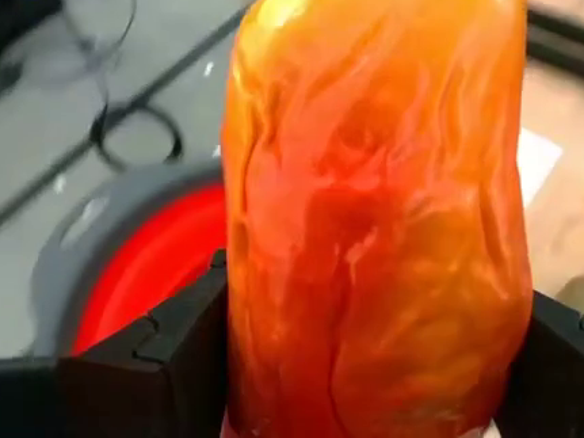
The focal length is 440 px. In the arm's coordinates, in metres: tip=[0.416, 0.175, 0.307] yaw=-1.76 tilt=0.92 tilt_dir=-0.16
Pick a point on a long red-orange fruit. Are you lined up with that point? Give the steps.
Long red-orange fruit: pixel (380, 194)
Spot straight below the gripper: (349, 274)
Error right in the picture ≈ 0.002 m
Error up in the picture ≈ -0.008 m, ignoring height (the point only appears above the landing spot because of the viewpoint)
Picture right, in the arm's axes = (cos(yaw), sin(yaw)) = (cos(-1.76), sin(-1.76)) = (-0.188, -0.982)
Picture up, in the arm's axes = (-sin(yaw), cos(yaw)) = (0.982, -0.188)
Move = error right × picture right + error up × picture up = 0.002 × (-0.188, -0.982) + (-0.008) × (0.982, -0.188) = (-0.008, 0.000) m
Target = tip + move = (0.416, 0.175) + (-0.008, 0.000) = (0.408, 0.175) m
Length of the move = √((-0.008)² + 0.000²) = 0.008 m
Lined up (within 0.02 m)? 0.008 < 0.02, so yes
